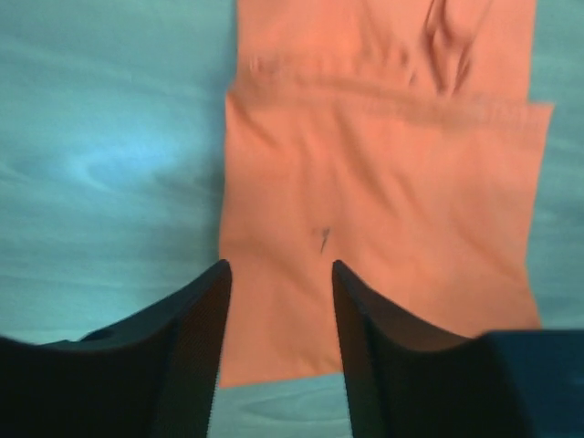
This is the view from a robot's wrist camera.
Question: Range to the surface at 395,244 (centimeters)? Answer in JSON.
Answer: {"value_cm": 23.2}

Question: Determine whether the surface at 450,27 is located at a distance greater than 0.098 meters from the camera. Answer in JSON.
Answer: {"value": true}

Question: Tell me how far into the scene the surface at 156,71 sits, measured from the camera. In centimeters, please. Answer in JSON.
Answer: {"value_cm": 18.6}

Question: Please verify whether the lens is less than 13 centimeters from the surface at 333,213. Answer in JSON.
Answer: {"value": false}

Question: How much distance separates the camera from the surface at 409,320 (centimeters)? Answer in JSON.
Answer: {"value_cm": 8.3}

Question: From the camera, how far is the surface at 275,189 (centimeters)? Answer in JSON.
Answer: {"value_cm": 20.5}

